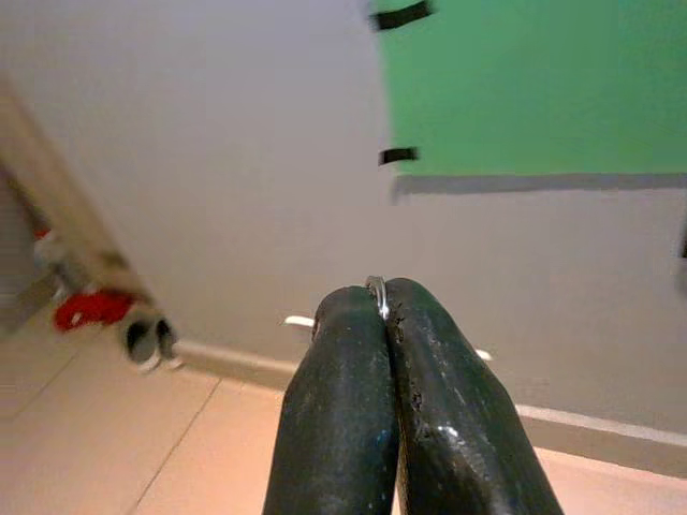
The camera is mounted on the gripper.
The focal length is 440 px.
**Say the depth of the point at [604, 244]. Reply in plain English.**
About 20.2 inches from the camera.

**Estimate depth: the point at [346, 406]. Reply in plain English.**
About 2.3 inches.

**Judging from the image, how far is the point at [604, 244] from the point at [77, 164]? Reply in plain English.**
They're about 35.0 inches apart.

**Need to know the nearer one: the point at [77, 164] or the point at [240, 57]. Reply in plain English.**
the point at [240, 57]

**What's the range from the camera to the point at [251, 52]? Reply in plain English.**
20.3 inches or so.

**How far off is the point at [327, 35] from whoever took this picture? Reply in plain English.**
Somewhere near 18.3 inches.

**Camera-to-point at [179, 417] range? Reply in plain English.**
Around 38.9 inches.

